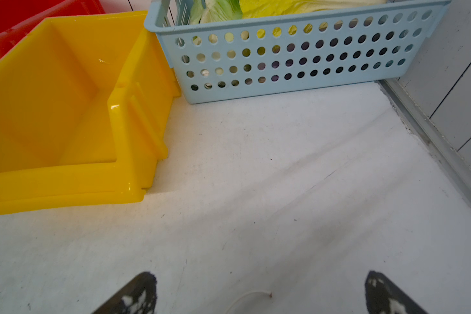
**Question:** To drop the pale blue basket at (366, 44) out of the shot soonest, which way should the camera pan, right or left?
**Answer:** left

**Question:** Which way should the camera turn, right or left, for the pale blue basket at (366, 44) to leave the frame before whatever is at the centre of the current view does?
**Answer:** left

